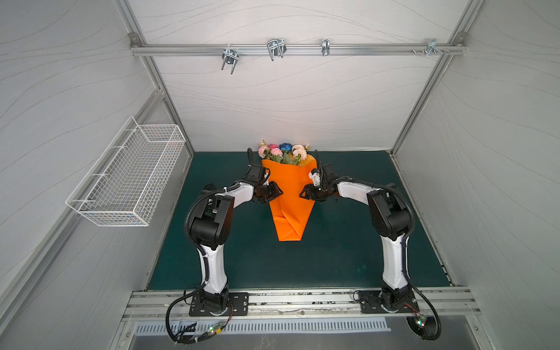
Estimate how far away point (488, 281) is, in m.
0.713
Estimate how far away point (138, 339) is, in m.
0.700
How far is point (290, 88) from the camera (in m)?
0.971
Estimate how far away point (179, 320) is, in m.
0.723
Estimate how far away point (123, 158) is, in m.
0.700
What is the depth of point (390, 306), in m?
0.682
